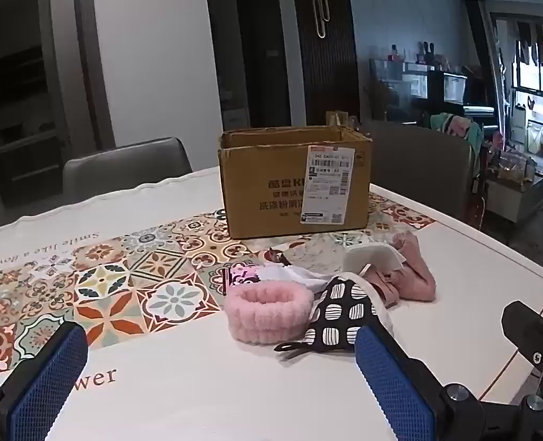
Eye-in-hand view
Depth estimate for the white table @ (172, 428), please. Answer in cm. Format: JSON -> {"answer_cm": 22.6}
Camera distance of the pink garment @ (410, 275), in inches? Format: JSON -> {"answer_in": 14.4}
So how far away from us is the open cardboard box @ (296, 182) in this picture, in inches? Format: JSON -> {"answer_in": 19.3}
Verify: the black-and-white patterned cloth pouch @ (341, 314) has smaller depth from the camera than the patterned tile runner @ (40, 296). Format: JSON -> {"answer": true}
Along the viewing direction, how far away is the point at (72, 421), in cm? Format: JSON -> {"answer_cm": 21.4}
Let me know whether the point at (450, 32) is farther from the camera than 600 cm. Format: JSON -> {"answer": false}
